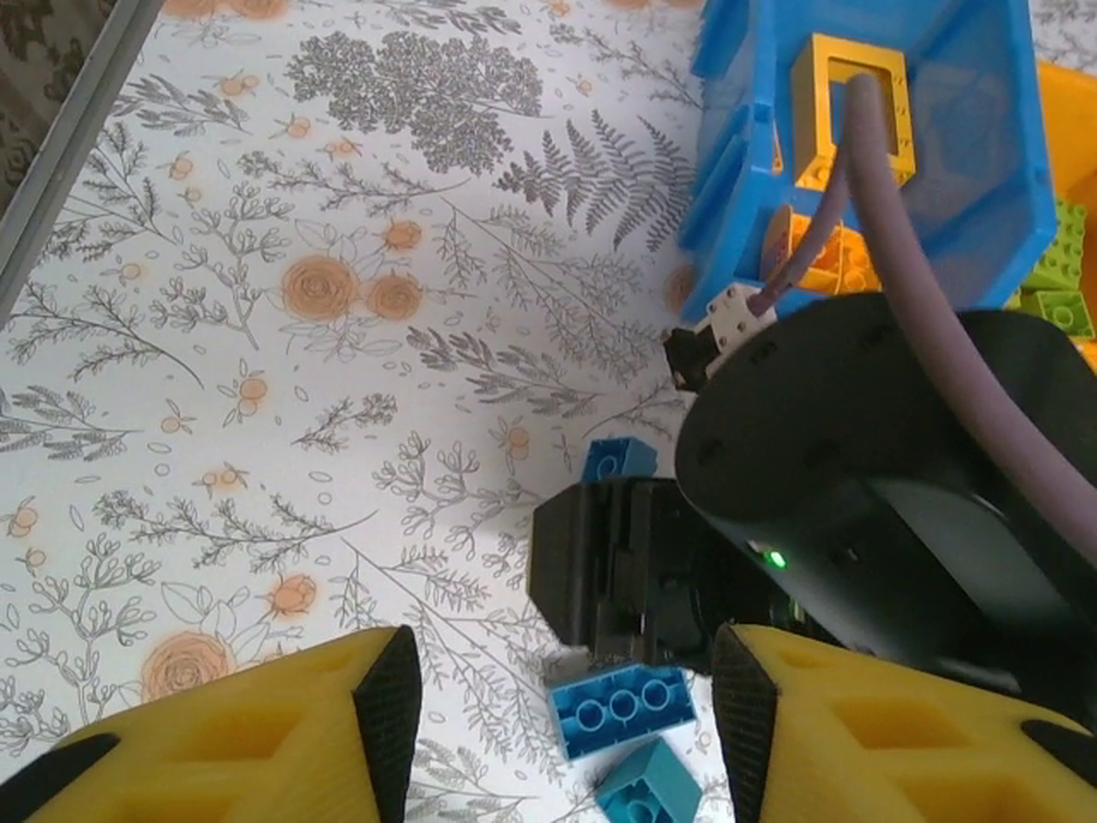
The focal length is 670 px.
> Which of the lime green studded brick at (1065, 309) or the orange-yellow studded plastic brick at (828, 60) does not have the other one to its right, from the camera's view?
the lime green studded brick
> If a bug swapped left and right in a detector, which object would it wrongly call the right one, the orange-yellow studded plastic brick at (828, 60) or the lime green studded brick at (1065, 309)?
the orange-yellow studded plastic brick
